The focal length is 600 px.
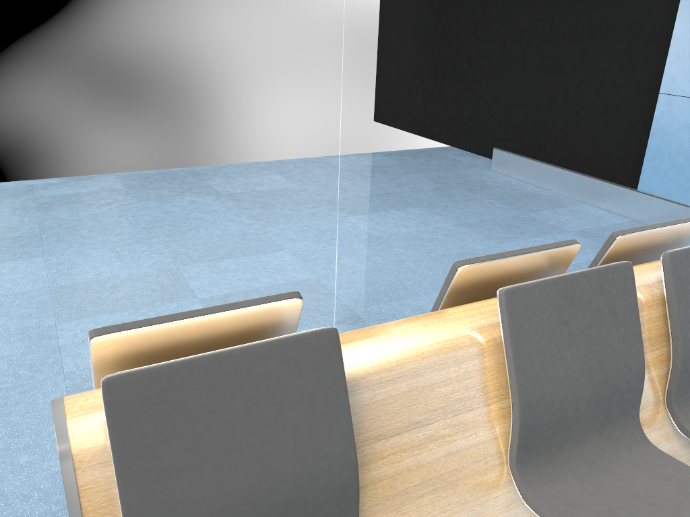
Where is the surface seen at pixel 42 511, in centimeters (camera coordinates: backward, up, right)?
(-194, -82, -98)

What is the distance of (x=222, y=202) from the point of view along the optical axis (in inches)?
201

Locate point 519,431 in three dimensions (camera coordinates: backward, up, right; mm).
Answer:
(-1552, -451, 454)

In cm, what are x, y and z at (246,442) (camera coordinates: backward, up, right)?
(-121, -37, -20)

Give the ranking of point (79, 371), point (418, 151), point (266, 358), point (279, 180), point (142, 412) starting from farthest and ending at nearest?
point (418, 151)
point (279, 180)
point (79, 371)
point (266, 358)
point (142, 412)

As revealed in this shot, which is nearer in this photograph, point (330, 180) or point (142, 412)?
point (142, 412)

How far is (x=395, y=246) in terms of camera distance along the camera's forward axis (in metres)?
4.29

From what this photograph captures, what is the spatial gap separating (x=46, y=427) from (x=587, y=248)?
366 cm

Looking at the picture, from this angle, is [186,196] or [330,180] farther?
[330,180]

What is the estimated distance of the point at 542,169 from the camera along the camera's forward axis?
5.89m

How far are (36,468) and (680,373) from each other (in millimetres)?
2187

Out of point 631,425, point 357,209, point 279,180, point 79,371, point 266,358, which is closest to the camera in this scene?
point 266,358

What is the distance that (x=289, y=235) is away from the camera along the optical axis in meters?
4.41

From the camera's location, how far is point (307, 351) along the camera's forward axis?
50.3 inches

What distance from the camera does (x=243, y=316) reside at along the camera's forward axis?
1410mm

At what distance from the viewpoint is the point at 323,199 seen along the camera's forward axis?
5.29 meters

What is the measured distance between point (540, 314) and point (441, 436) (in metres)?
0.41

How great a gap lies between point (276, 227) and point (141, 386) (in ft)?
11.4

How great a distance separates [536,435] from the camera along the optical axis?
1.59m

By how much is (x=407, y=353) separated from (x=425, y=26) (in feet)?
23.5

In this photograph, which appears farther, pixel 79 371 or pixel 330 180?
pixel 330 180

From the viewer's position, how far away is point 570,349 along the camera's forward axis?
5.31 feet

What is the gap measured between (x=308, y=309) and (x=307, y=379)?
206 centimetres
